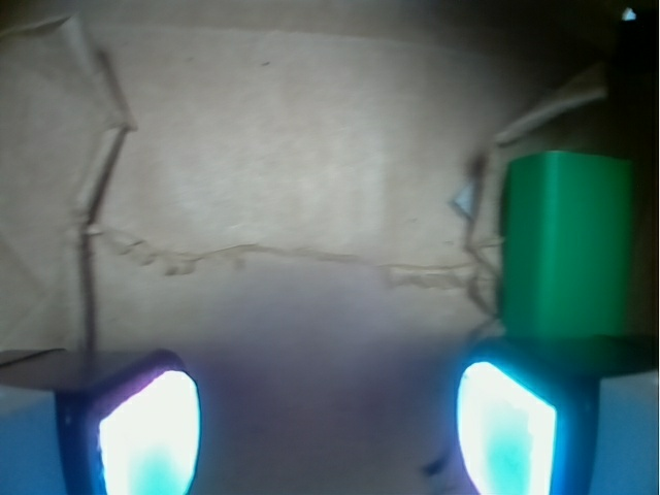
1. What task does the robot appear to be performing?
The open gripper may be approaching an object on the creased, cardboard-like surface in order to pick it up, although the photo alone does not confirm this.
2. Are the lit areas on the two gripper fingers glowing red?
No, they glow whitish cyan.
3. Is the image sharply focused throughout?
No, it is somewhat blurry.
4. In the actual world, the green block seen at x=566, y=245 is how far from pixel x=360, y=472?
81mm.
